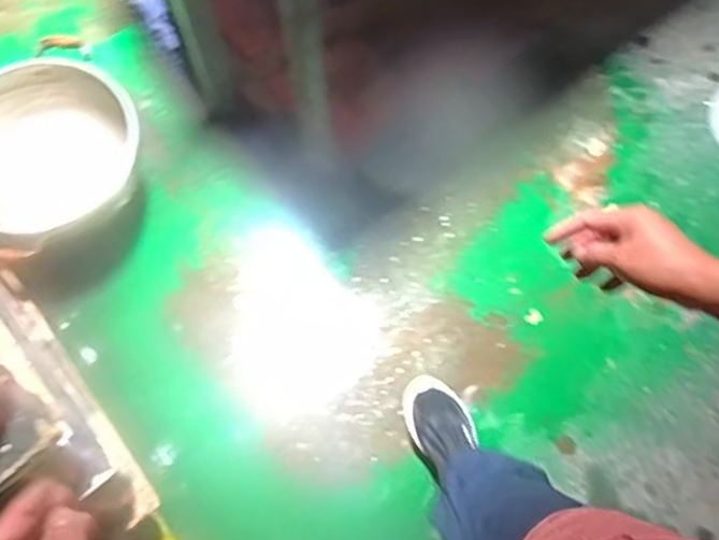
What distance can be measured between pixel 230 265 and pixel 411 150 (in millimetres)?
422

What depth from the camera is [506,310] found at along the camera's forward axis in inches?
56.78

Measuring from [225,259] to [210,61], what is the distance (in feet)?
1.217

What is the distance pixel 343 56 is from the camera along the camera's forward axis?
152.1 centimetres

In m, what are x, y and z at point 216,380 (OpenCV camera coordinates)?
(-0.253, 0.196, 1.424)

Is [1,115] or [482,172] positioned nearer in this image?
[1,115]

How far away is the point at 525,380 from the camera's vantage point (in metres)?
1.401

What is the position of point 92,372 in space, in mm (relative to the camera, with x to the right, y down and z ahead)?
(-471, 182, 1427)

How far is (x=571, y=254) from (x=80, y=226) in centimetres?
110.2

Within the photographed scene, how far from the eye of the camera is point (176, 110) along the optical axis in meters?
1.676

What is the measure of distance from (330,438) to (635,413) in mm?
544

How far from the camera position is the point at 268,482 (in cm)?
134.4

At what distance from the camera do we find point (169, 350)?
1.439 meters

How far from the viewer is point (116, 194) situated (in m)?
1.527

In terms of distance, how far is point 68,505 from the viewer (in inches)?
18.38

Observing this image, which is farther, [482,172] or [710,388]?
[482,172]

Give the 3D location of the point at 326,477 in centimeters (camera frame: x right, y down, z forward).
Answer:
(-5.3, 35.1, 134.0)

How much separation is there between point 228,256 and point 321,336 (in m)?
0.240

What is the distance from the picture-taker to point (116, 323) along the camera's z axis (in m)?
1.462

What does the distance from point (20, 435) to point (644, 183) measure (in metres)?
1.215
